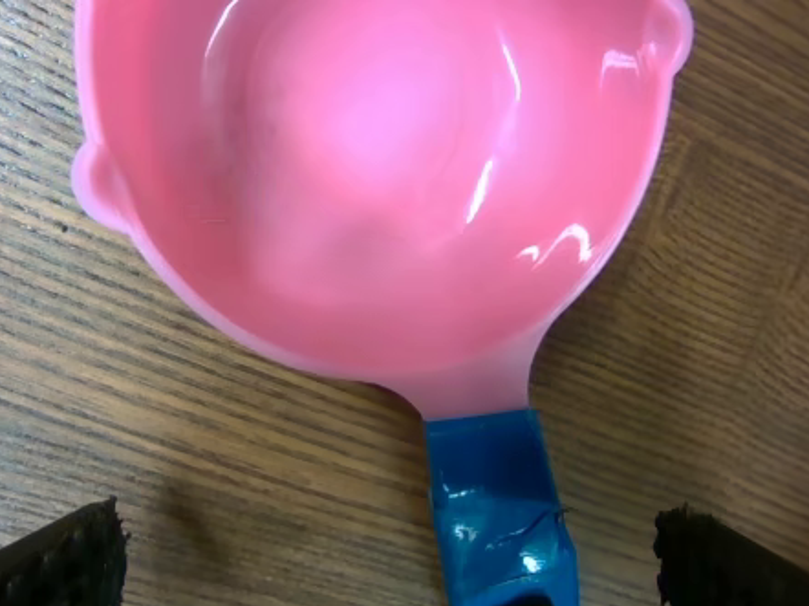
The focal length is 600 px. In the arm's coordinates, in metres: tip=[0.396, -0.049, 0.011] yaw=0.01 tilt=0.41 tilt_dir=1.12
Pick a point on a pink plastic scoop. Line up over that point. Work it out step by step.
Pink plastic scoop: at (365, 162)
Going straight down, the gripper lands at: (379, 493)
Gap right in the picture ≈ -0.003 m
Gap up in the picture ≈ 0.062 m
Picture right, in the arm's axes = (cos(yaw), sin(yaw)) = (cos(0.01), sin(0.01)) = (1.000, 0.010)
Picture up, in the arm's axes = (-sin(yaw), cos(yaw)) = (-0.010, 1.000)
Move = gap right × picture right + gap up × picture up = -0.003 × (1.000, 0.010) + 0.062 × (-0.010, 1.000) = (-0.004, 0.062) m
Goal = tip + move = (0.396, -0.049) + (-0.004, 0.062) = (0.392, 0.013) m
Length of the move = √((-0.004)² + 0.062²) = 0.062 m
Lined up to begin with (within 0.02 m)? 0.062 ≥ 0.02, so no
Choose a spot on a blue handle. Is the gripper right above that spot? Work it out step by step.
Blue handle: at (507, 551)
Going straight down, the gripper lands at: (379, 493)
Gap right in the picture ≈ 0.019 m
Gap up in the picture ≈ -0.003 m
Picture right, in the arm's axes = (cos(yaw), sin(yaw)) = (cos(0.01), sin(0.01)) = (1.000, 0.010)
Picture up, in the arm's axes = (-sin(yaw), cos(yaw)) = (-0.010, 1.000)
Move = gap right × picture right + gap up × picture up = 0.019 × (1.000, 0.010) + (-0.003) × (-0.010, 1.000) = (0.019, -0.003) m
Goal = tip + move = (0.396, -0.049) + (0.019, -0.003) = (0.415, -0.052) m
Length of the move = √(0.019² + (-0.003)²) = 0.019 m
Lined up (within 0.02 m)? 0.019 < 0.02, so yes
